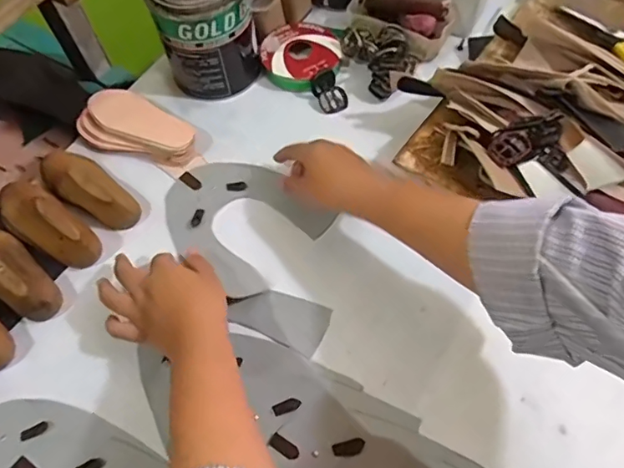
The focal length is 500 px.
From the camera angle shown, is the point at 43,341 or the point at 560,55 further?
the point at 560,55

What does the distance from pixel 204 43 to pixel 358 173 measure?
23.6 centimetres

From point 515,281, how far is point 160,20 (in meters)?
0.436

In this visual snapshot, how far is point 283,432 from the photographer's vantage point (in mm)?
425

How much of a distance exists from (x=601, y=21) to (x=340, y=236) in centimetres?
41.2

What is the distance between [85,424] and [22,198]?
0.771 ft

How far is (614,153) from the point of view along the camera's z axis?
440mm

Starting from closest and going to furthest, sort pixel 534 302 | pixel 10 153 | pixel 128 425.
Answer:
pixel 534 302
pixel 128 425
pixel 10 153

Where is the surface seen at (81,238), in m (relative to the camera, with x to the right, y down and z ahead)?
(-0.218, 0.004, 0.478)

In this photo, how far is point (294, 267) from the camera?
1.646 feet

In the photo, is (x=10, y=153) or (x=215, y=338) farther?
(x=10, y=153)

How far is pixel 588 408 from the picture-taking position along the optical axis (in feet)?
1.407

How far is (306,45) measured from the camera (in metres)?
0.634

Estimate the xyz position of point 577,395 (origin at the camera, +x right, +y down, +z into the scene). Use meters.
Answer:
(0.227, 0.138, 0.432)

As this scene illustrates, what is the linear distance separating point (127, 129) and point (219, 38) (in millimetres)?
143

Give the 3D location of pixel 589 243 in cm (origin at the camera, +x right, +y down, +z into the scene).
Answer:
(17.4, 0.6, 31.6)

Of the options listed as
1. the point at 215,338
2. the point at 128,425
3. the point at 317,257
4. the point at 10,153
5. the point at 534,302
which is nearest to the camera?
the point at 534,302

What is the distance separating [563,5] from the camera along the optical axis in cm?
61.5

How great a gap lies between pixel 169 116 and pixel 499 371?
1.417 feet

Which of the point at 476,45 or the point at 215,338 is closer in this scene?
the point at 215,338

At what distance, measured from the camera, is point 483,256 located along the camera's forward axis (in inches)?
13.92

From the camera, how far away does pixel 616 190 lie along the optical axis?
455mm

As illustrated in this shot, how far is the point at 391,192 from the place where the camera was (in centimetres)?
42.3
